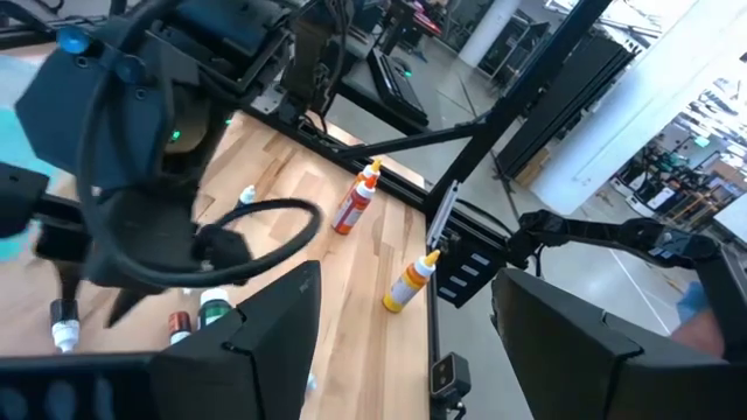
To get my fingers lined up with the white cap at (206, 298), which way and how far do I move sideways, in centimetres? -> 18.3 cm left
How far away along the pointing direction is the white cap at (206, 298) from the gripper fingertips, in centimetres? -> 23.1 cm
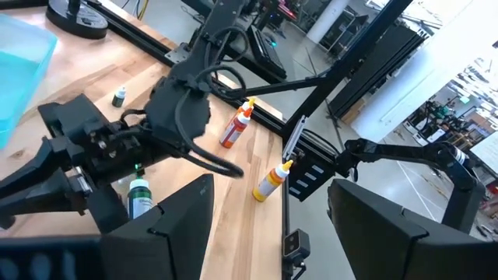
To get my fingers lined up with the white cap at (137, 183), which way and how far do I move sideways, in centimetres? -> 18.1 cm left
How far away along the pointing direction is the white cap at (137, 183) from the gripper fingertips, in centimetres? -> 23.4 cm
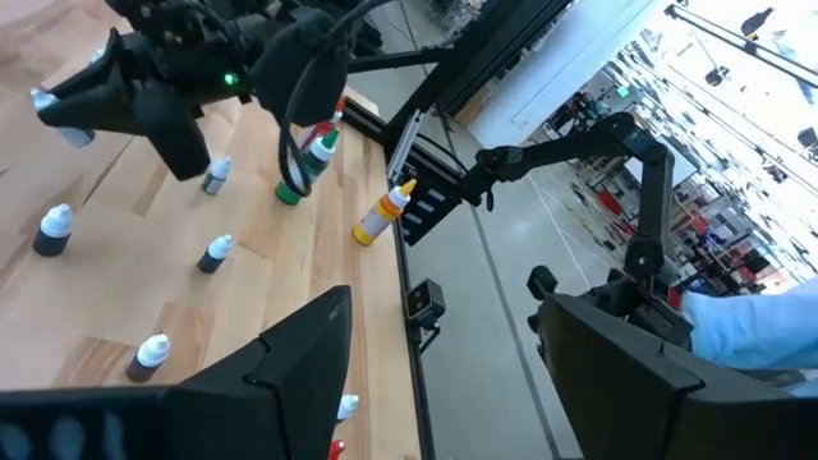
To get my fingers lined up with the white-capped bottle at (53, 237), which way and how far do I move sideways, in centimetres? -> 26.8 cm left
How far away along the pointing direction is the white-capped bottle at (53, 237) from the gripper fingertips, in centimetres? -> 17.7 cm
